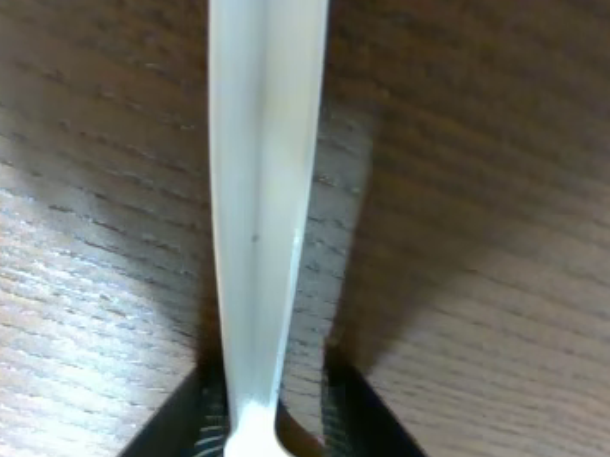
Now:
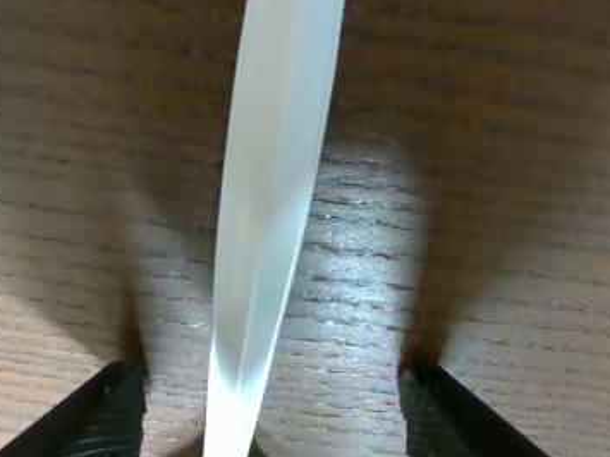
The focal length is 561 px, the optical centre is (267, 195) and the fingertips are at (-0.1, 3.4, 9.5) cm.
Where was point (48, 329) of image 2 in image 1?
[59, 244]
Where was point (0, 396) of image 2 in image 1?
out of view
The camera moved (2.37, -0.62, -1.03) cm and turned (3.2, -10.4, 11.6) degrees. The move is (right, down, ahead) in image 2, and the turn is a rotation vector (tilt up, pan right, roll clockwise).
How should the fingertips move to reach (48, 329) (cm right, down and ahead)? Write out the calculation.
Match in image 1: (59, 244)
Lens distortion: small
Corrected for the turn = (59, 244) rotated by (-3.2, 10.4, -11.6) degrees = (183, 302)
Disparity in x = 183 - 48 = 135 px
Pixels from centre = 183 - 267 = -84 px
Depth = (focal length * move right - pixels from centre * move ahead) / disparity = (561 * 2.37 - (-84) * (-1.03)) / 135 = (1329.57 - 86.52) / 135 = 1243.05 / 135 = 9.2 cm
Right of the camera = (x - centre x) * depth / focal length = (48 - 267) * 9.2 / 561 = -3.6 cm
Down from the camera = (y - centre y) * depth / focal length = (329 - 195) * 9.2 / 561 = 2.2 cm
Offset = (right, down, depth) - fingertips = (-3.6, 2.2, 9.2) - (-0.1, 3.4, 9.5) = (-3.5, -1.2, -0.3) cm
Would the fingertips close on that exact spot? maybe
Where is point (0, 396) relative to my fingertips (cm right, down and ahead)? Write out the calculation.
Match in image 1: out of view, so can't triangulate
Depth: about 10.1 cm
Right of the camera = (x - centre x) * depth / focal length = (0 - 267) * 10.1 / 561 = -4.8 cm
Down from the camera = (y - centre y) * depth / focal length = (396 - 195) * 10.1 / 561 = 3.6 cm
Offset = (right, down, depth) - fingertips = (-4.8, 3.6, 10.1) - (-0.1, 3.4, 9.5) = (-4.7, 0.2, 0.6) cm
Would the fingertips close on that exact spot? maybe
